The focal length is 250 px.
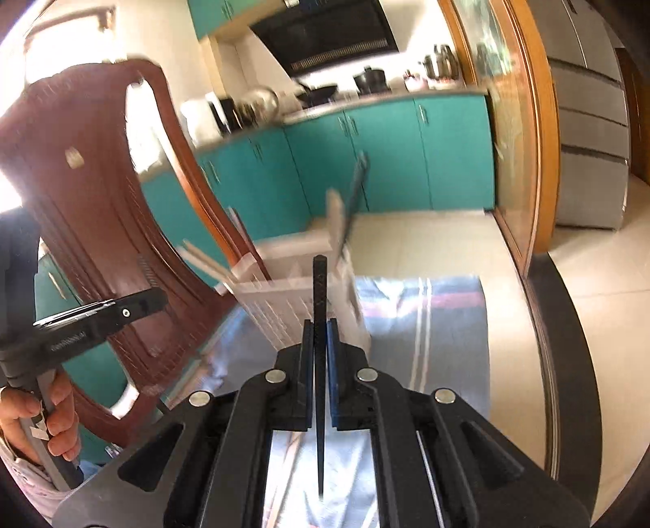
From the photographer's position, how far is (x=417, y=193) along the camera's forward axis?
1.411 metres

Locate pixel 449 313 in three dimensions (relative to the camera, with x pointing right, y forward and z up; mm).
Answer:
(185, 323, -71)

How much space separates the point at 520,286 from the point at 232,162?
140.7 cm

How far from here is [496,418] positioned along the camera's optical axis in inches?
18.90

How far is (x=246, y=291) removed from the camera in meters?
0.282

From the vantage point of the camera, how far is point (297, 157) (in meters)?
1.521

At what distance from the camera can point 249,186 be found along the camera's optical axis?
1.178 meters

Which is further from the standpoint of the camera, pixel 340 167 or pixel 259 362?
pixel 340 167

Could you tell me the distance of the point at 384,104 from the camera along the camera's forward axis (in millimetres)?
1145

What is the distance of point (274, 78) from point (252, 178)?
1150mm

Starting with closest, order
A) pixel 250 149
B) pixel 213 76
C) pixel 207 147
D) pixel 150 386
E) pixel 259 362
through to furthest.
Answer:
1. pixel 150 386
2. pixel 259 362
3. pixel 207 147
4. pixel 250 149
5. pixel 213 76

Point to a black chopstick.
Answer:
[320, 284]

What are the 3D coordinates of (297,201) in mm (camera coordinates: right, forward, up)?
(-155, 1570, 406)

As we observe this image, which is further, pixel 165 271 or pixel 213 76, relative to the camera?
pixel 213 76

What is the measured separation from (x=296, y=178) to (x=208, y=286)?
1.326 meters

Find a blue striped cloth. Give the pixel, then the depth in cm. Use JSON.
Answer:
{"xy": [427, 325], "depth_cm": 32.4}

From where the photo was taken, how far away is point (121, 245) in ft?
0.856

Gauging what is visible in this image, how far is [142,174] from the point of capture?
2.170 feet

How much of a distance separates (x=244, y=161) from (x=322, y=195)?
63.7 centimetres
